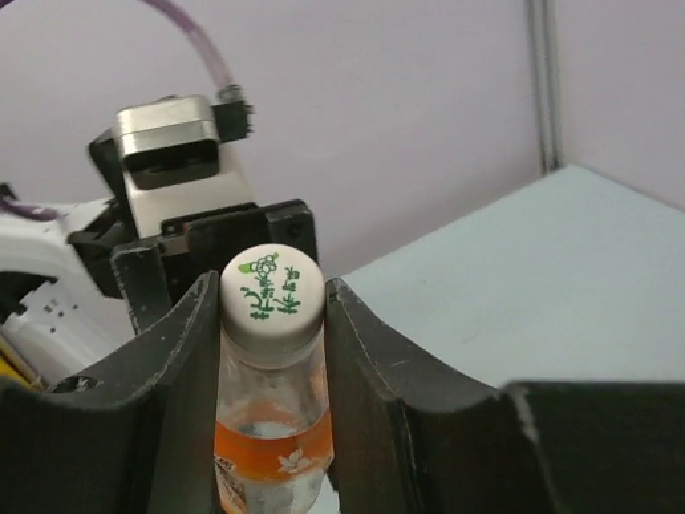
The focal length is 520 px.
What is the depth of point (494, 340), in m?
0.686
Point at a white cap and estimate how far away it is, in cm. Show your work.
Position in the image: (271, 284)
Endpoints: (272, 245), (272, 367)
Size in the image = 367 − 245 = 122 px
True size ≈ 3.3 cm
Depth = focal length × true size ÷ size in the image = 520 × 3.3 ÷ 122 = 14.1 cm
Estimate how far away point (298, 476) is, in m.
0.175
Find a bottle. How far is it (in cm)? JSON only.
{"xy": [271, 430], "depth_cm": 16.2}
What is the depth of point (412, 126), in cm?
88.5
